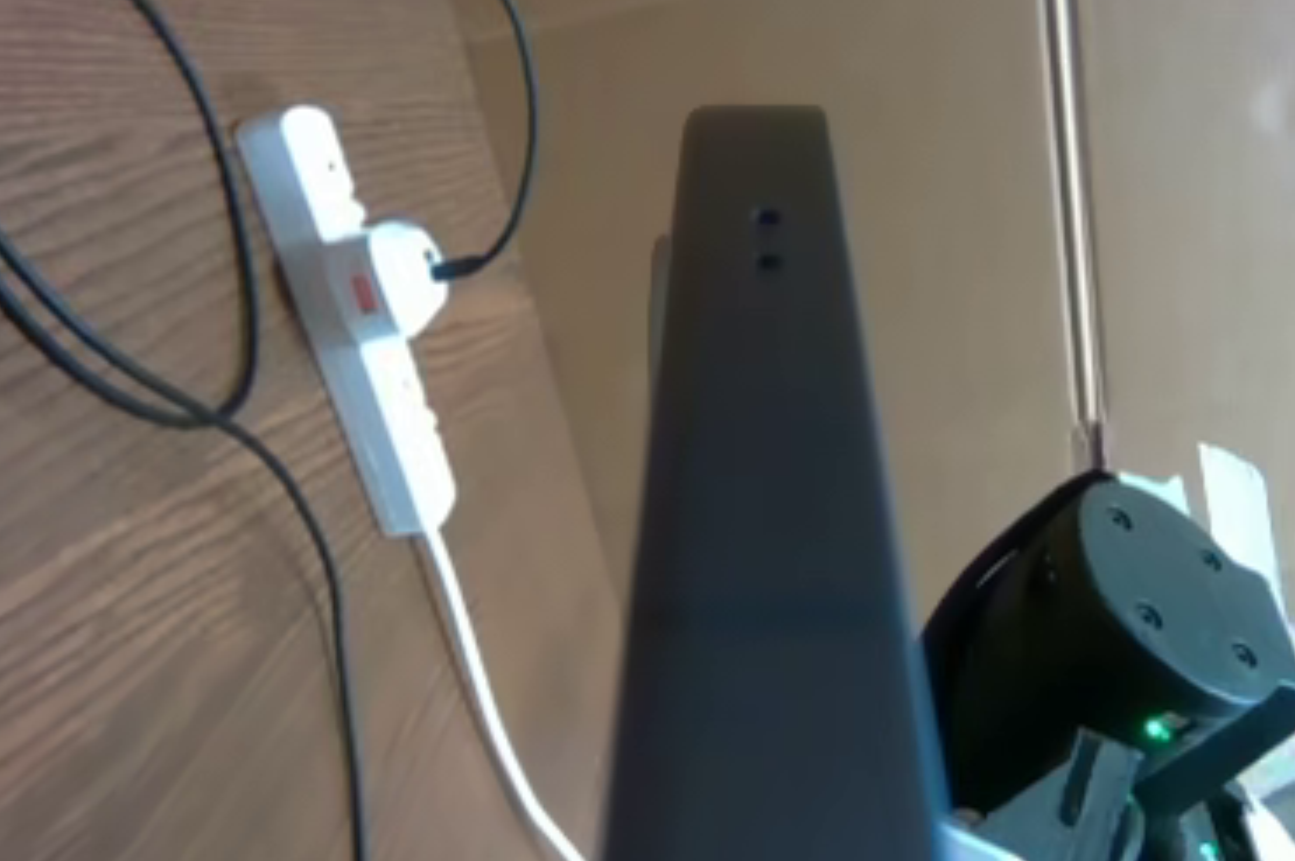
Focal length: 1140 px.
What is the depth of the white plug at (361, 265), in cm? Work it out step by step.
Physical size ≈ 20.1 cm
Opposite edges: (302, 106), (451, 502)
Size in the image = √((451 − 302)² + (502 − 106)²) = 423 px
Distance from the camera = focal length × physical size ÷ size in the image = 1140 × 20.1 ÷ 423 = 54.2 cm
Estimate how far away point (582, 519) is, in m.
0.955
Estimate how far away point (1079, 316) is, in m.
0.919
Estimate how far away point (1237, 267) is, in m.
0.899
